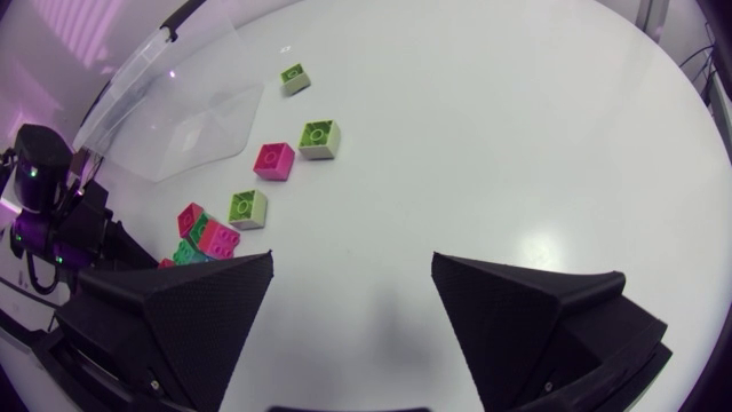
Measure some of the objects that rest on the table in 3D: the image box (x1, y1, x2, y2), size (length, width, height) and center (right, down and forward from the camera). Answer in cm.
1. light green toy block: [229, 190, 268, 230], [3.7, 3.6, 2.3], [-11.1, 0.5, 23.4] cm
2. light green toy block: [299, 120, 341, 160], [3.7, 3.5, 2.0], [-4.3, -6.3, 24.4] cm

